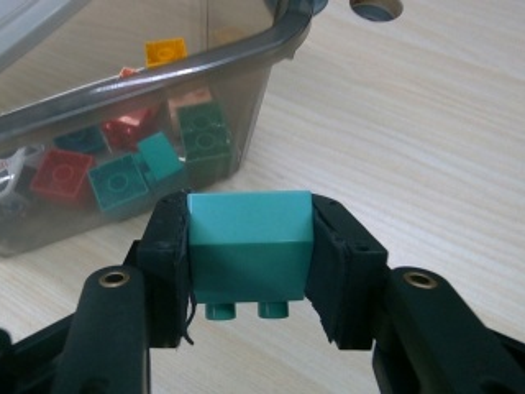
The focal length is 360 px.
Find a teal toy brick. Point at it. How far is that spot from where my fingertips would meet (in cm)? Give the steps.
Where the fingertips would meet: pixel (244, 217), depth ≈ 11.2 cm
Teal toy brick: pixel (251, 227), depth ≈ 8.9 cm
Ahead = object depth - fingertip depth = 8.9 - 11.2 = -2.3 cm
Right of the fingertips ≈ 0.0 cm
Down from the fingertips ≈ 0.1 cm
Total distance = √(ahead² + right² + down²) = √((-2.3)² + 0.0² + 0.1²) = 2.3 cm
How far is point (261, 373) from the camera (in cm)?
19.9
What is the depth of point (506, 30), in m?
0.318
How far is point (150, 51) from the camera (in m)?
0.283
